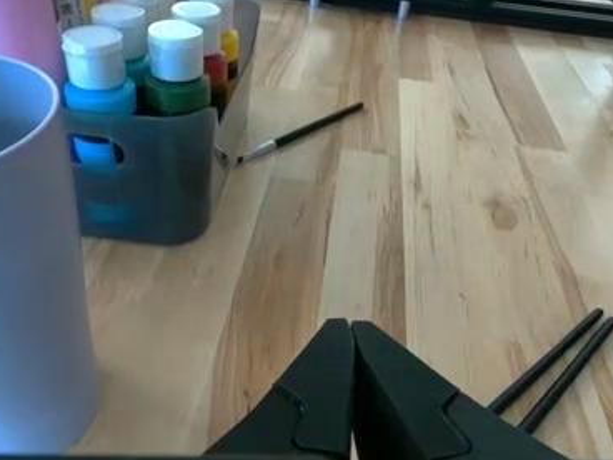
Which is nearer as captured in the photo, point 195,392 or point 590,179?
point 195,392

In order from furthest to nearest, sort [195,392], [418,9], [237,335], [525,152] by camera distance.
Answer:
[418,9] → [525,152] → [237,335] → [195,392]

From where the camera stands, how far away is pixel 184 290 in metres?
0.274

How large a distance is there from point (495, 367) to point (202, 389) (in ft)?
0.448

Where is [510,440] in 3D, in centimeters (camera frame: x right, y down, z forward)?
(2.3, 2.4, 6.0)

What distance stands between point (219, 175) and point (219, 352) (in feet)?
0.379

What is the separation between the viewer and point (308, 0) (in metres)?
0.687

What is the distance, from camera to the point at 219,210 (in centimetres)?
32.9

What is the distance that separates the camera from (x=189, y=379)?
0.762 feet

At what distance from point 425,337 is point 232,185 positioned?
160 millimetres

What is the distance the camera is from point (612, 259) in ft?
1.070

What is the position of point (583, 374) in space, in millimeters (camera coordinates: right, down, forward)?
(132, 69, 253)

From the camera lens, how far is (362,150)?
40.1 centimetres

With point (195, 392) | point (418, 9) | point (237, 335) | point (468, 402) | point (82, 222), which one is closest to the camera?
point (468, 402)

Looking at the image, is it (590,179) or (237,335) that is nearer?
(237,335)

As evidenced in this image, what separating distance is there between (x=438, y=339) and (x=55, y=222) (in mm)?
185

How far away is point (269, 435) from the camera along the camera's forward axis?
6.1 centimetres

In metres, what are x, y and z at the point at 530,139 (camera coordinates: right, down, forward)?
(0.181, -0.073, 0.441)

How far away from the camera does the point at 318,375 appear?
0.077 metres

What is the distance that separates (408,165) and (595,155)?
0.158 m

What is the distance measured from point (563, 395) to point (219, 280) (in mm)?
175

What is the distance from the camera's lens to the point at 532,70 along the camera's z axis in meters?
0.560
